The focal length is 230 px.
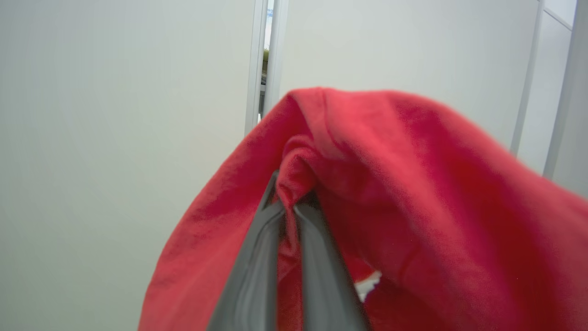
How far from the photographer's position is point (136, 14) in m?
0.430

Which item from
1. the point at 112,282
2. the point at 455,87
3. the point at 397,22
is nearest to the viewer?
the point at 112,282

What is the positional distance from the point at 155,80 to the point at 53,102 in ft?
0.628

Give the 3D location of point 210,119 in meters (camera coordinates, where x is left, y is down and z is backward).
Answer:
(0.188, -0.104, -0.520)

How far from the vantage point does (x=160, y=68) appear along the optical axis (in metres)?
0.465

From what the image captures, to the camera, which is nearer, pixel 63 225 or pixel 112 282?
pixel 63 225

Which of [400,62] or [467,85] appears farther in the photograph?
[467,85]

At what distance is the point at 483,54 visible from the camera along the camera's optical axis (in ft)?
2.375

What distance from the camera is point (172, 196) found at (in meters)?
0.523

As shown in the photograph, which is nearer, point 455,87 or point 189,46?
point 189,46

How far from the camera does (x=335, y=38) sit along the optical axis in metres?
0.566

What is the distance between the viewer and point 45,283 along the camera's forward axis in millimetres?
461

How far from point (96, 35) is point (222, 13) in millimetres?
249

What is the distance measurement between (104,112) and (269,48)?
378 mm

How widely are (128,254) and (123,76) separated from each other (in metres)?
0.396

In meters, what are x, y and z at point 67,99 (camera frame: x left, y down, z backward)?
(0.437, -0.129, -0.420)

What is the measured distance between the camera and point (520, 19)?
74.0 cm

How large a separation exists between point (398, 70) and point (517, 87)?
0.581 meters

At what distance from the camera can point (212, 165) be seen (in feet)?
1.774

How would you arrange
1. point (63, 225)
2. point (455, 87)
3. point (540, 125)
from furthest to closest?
point (540, 125), point (455, 87), point (63, 225)

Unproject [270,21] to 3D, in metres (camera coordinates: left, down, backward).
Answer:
(0.049, -0.332, -0.513)

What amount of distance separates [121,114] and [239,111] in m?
0.244

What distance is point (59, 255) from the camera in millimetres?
463
